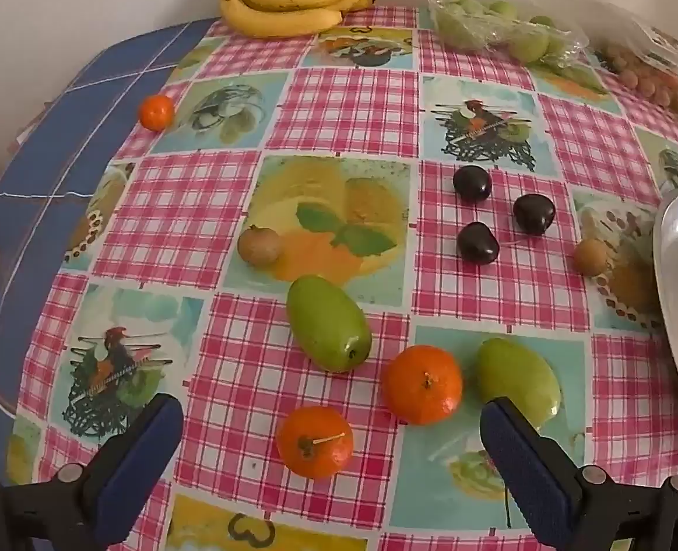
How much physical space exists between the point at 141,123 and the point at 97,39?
43.3cm

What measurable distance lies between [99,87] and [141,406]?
473mm

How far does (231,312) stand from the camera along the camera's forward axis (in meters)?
0.21

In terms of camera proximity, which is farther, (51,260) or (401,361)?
(51,260)

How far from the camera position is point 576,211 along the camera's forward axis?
227mm

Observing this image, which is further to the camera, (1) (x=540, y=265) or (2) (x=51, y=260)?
(2) (x=51, y=260)

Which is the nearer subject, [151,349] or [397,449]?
[397,449]

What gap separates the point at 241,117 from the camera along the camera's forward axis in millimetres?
298

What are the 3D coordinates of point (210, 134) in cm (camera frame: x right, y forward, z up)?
(-11.5, 29.1, 12.9)

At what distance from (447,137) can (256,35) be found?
0.28 meters

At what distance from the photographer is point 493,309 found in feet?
0.66

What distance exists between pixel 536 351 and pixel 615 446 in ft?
0.28

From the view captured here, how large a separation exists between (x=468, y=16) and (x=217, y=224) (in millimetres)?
315

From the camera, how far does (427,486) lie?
15.9 cm

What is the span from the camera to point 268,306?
8.38 inches

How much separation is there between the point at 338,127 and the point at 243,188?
9.4 cm

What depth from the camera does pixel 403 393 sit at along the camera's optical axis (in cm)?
15.6

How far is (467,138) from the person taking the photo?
0.869 feet

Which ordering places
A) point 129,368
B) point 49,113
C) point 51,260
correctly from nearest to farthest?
point 129,368
point 51,260
point 49,113

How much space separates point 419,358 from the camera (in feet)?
0.53

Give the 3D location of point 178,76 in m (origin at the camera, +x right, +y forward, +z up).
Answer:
(-0.190, 0.352, 0.242)

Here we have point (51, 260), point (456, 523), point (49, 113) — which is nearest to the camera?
point (456, 523)

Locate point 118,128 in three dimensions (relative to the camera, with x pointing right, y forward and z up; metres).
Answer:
(-0.246, 0.322, 0.169)
